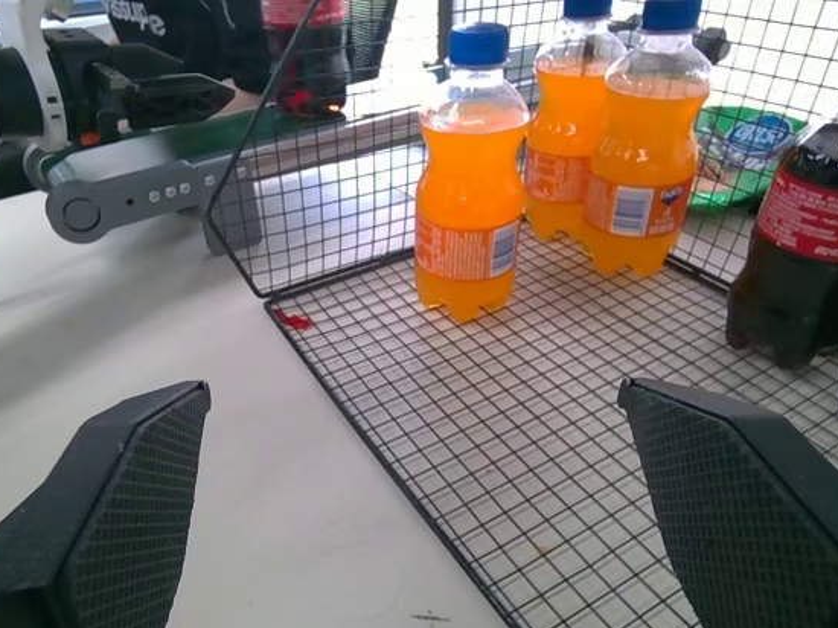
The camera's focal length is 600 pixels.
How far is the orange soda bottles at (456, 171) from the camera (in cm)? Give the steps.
Physical size ≈ 5.2 cm
Edges: (424, 169), (518, 175)
Apparent size = √((518 - 424)² + (175 - 169)²) = 94 px
Depth = focal length × physical size / apparent size = 600 × 5.2 / 94 = 33.2 cm
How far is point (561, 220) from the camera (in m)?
0.44
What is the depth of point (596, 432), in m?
0.31
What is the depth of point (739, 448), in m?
0.07
